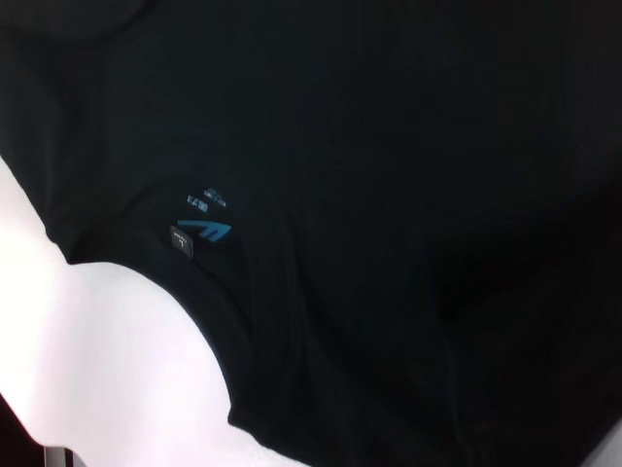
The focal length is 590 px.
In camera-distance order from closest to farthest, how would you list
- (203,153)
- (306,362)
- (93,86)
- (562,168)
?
(562,168)
(306,362)
(203,153)
(93,86)

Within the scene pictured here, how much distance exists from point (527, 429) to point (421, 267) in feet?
0.218

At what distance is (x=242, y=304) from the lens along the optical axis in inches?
11.27

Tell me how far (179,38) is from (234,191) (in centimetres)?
10.9

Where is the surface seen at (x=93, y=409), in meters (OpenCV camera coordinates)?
(-0.134, 0.105, 0.359)

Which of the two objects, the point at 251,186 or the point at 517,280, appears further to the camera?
the point at 251,186

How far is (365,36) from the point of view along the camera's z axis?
0.846 feet

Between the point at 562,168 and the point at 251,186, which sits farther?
the point at 251,186

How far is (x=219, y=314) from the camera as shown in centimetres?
29.5

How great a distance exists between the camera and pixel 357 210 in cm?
25.0

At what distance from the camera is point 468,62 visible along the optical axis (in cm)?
22.4

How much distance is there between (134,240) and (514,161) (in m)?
0.230

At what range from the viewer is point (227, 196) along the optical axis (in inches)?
11.93

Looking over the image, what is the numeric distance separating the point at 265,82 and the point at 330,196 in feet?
0.250

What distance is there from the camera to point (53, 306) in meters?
0.406

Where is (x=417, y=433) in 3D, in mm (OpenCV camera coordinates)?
(37, 74, 220)

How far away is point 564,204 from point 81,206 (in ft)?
1.001

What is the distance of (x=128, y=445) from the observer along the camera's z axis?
0.332 metres

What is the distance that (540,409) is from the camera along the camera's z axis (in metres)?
0.193

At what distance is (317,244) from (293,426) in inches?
3.13

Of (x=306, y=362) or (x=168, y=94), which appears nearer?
(x=306, y=362)

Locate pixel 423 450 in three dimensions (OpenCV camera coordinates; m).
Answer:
(0.039, 0.079, 0.217)

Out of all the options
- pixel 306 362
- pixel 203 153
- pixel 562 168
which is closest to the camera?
pixel 562 168
